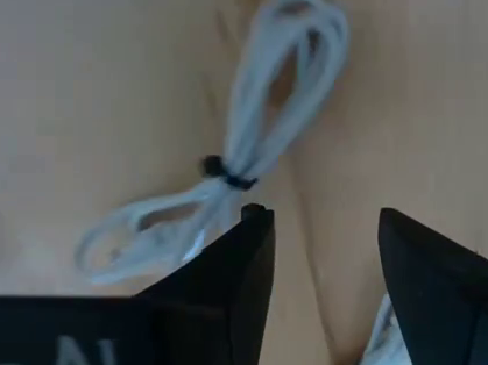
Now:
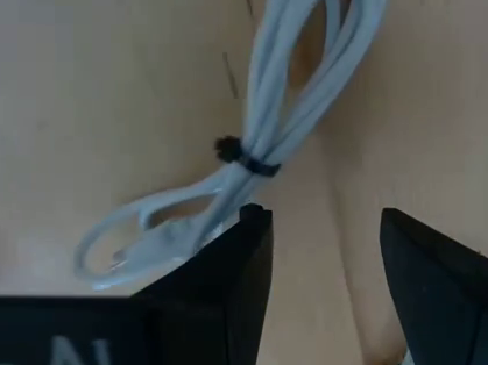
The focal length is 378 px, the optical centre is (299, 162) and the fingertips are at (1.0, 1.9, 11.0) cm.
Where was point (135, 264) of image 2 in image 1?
[129, 262]
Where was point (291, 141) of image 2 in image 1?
[267, 159]
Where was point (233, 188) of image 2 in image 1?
[216, 199]
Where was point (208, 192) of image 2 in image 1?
[193, 200]
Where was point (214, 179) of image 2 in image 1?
[199, 189]
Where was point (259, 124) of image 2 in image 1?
[239, 147]
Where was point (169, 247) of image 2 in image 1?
[159, 248]
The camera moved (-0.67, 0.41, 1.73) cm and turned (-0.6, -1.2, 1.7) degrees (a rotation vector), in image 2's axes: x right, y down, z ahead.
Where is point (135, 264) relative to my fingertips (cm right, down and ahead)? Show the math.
Match in image 1: (129, 262)
Lens distortion: small
Without the rotation = (129, 262) rotated by (0.6, 1.2, -1.7) degrees = (142, 262)
Parallax in x = 142 - 135 = 7 px, too small to triangulate
Estimated depth ~ 11.9 cm
Right of the camera = (x - centre x) * depth / focal length = (135 - 299) * 11.9 / 378 = -5.2 cm
Down from the camera = (y - centre y) * depth / focal length = (264 - 162) * 11.9 / 378 = 3.2 cm
Offset = (right, down, depth) - fingertips = (-5.2, 3.2, 11.9) - (1.0, 1.9, 11.0) = (-6.2, 1.3, 0.9) cm
If I closed now, would that point be between the fingertips? no
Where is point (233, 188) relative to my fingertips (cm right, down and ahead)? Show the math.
Match in image 1: (216, 199)
Lens distortion: small
Without the rotation = (216, 199) rotated by (0.6, 1.2, -1.7) degrees = (225, 197)
Parallax in y = 197 - 188 = 9 px, too small to triangulate
Estimated depth ~ 10.7 cm
Right of the camera = (x - centre x) * depth / focal length = (233 - 299) * 10.7 / 378 = -1.9 cm
Down from the camera = (y - centre y) * depth / focal length = (188 - 162) * 10.7 / 378 = 0.7 cm
Offset = (right, down, depth) - fingertips = (-1.9, 0.7, 10.7) - (1.0, 1.9, 11.0) = (-2.9, -1.2, -0.3) cm
If I closed now, would that point be between the fingertips? maybe
